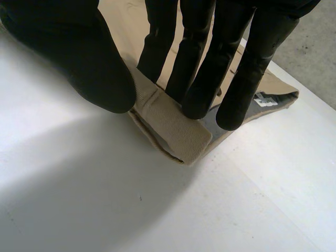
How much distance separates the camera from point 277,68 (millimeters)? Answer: 612 mm or so.
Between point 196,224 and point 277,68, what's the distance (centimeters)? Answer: Just about 61.2 cm.
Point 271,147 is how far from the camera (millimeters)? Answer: 236 mm.
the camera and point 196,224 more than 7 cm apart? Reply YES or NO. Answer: YES.
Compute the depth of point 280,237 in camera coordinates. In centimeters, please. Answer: It's 16.3 cm away.
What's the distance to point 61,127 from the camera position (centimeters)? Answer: 14.4 cm, roughly.
